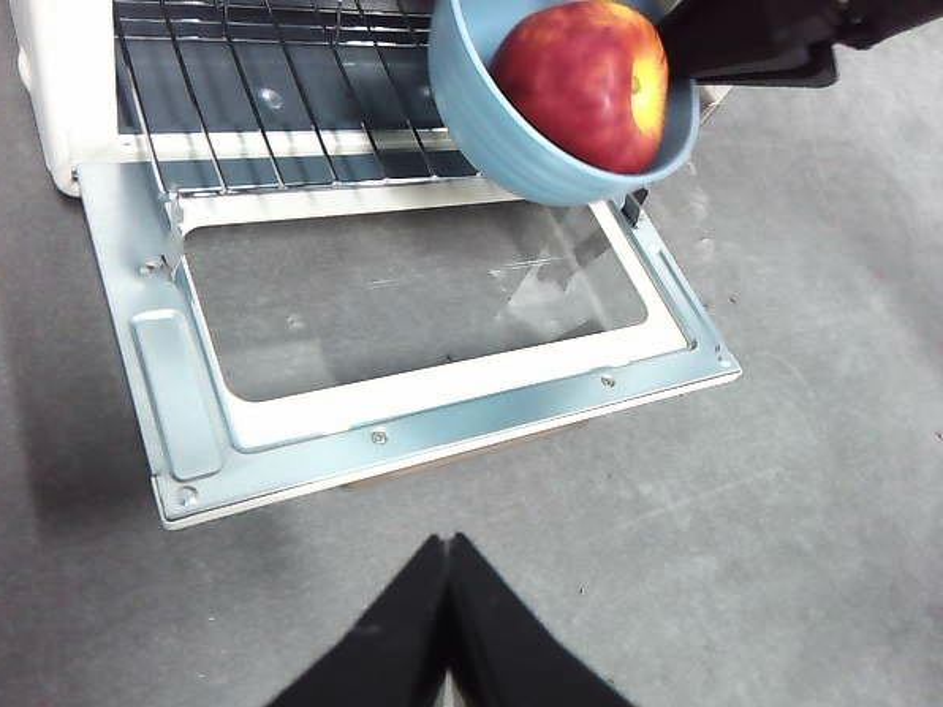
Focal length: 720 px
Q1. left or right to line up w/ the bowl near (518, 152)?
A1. right

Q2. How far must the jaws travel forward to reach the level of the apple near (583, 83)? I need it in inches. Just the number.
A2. 8.1

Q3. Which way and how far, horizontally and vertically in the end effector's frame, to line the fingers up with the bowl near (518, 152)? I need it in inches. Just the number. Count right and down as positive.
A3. [1.1, -2.2]

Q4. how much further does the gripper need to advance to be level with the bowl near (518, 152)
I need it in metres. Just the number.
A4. 0.196

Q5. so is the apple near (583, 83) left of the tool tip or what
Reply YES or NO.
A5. NO

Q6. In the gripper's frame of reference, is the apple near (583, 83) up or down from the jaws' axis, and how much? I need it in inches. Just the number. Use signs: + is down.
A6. -3.2

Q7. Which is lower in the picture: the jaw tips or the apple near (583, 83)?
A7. the jaw tips

